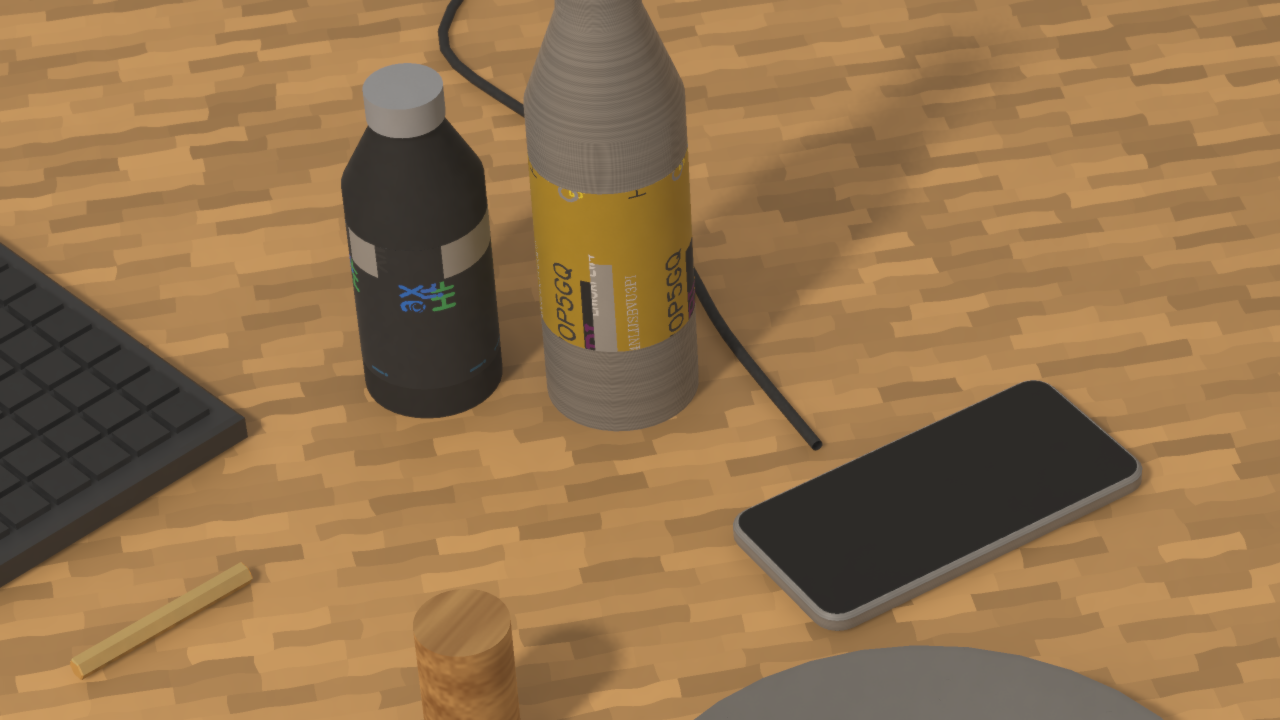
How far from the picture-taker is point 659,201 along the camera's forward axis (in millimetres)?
1336

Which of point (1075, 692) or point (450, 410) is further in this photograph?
point (450, 410)

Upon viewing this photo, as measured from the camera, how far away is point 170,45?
5.310ft

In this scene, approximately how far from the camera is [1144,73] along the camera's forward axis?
1.57 meters

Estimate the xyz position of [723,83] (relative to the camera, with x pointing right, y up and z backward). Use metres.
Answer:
(0.036, 0.121, -1.575)

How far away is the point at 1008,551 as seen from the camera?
1.33 metres

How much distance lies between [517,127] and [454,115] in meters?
0.03

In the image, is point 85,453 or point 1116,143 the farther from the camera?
point 1116,143

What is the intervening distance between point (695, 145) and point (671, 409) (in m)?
0.18

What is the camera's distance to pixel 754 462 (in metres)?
1.38

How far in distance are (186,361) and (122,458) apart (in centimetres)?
8.1

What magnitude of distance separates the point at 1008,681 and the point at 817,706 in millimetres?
67

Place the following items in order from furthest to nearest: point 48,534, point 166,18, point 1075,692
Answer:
point 166,18 > point 48,534 > point 1075,692

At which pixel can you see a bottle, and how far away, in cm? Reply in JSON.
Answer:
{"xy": [420, 251], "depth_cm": 135.8}

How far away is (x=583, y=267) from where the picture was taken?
4.429 feet

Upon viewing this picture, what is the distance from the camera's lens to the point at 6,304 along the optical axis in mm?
1455

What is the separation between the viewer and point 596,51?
129.9 cm

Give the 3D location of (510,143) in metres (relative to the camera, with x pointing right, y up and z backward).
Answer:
(-0.056, 0.093, -1.549)
